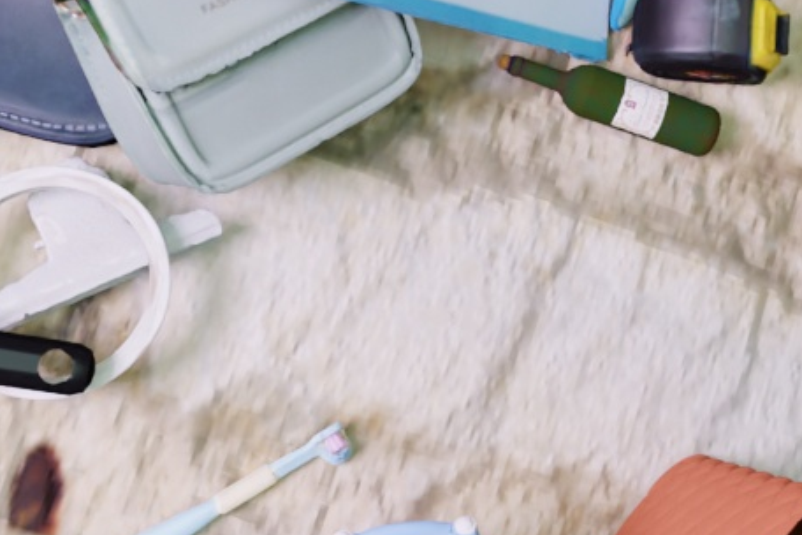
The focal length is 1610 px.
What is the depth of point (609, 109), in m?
0.72
